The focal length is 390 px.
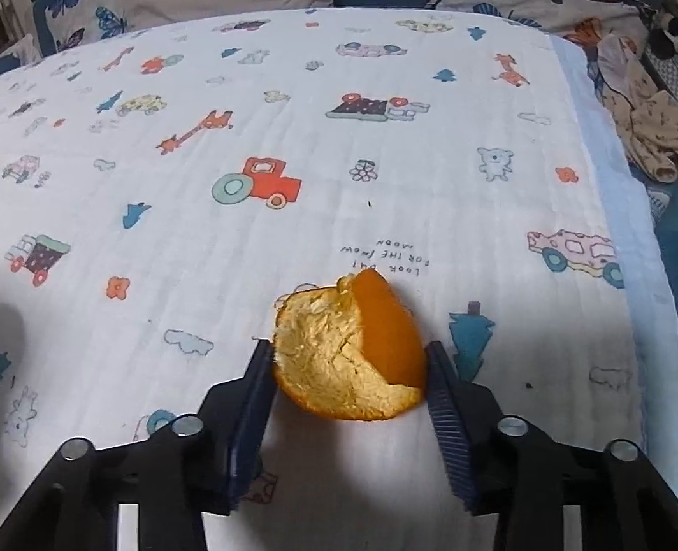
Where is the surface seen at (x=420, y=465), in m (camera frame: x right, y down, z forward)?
(0.025, 0.059, 0.110)

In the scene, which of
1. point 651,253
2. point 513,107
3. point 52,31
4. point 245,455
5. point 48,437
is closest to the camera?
point 245,455

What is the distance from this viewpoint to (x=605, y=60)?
62.6cm

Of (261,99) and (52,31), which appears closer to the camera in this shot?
(261,99)

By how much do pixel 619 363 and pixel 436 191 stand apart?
0.110 m

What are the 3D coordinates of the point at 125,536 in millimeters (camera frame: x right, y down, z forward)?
(-73, 91, 97)

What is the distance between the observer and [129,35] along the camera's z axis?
1.194 feet

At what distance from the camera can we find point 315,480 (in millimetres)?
110

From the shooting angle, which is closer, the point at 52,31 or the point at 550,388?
the point at 550,388

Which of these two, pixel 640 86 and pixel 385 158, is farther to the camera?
pixel 640 86

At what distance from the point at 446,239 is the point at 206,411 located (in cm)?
11.4

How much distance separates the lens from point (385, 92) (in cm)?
22.6

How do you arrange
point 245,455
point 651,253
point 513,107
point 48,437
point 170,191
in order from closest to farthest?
point 245,455
point 48,437
point 651,253
point 170,191
point 513,107

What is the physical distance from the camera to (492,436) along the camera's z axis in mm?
76

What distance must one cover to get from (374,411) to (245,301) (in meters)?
0.068

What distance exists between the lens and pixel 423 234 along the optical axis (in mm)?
159

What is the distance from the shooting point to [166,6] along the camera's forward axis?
0.799m

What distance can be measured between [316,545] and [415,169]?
0.535 feet

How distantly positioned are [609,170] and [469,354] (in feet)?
0.471

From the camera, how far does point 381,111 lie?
0.212 m

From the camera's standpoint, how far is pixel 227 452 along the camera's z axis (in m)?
0.074

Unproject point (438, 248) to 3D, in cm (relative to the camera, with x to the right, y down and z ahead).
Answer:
(4.0, -1.1, 15.5)

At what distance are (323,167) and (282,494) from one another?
145 millimetres
